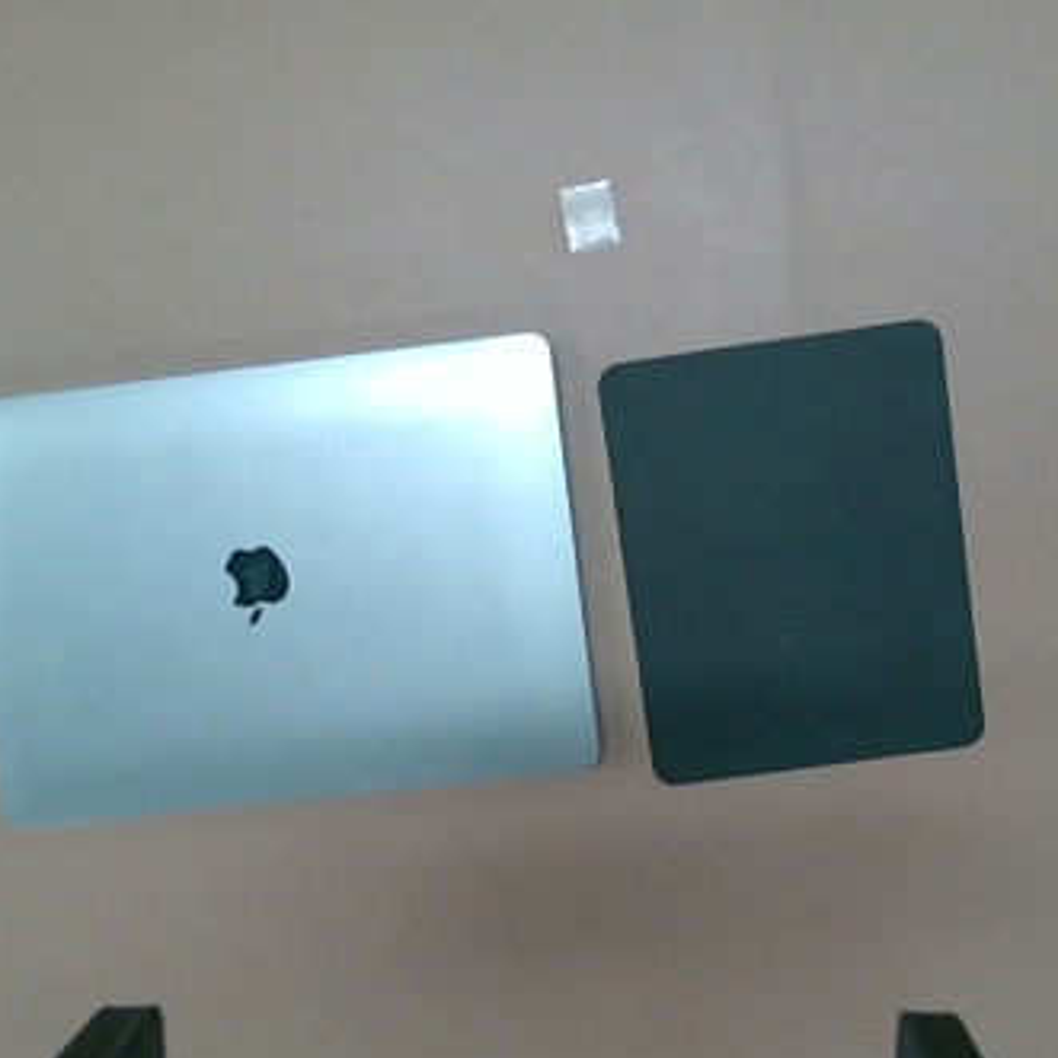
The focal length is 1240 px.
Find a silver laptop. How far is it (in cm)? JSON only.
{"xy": [257, 583], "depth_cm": 59.5}
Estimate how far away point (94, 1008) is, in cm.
63.7
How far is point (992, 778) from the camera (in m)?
0.606
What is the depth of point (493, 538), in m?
0.590
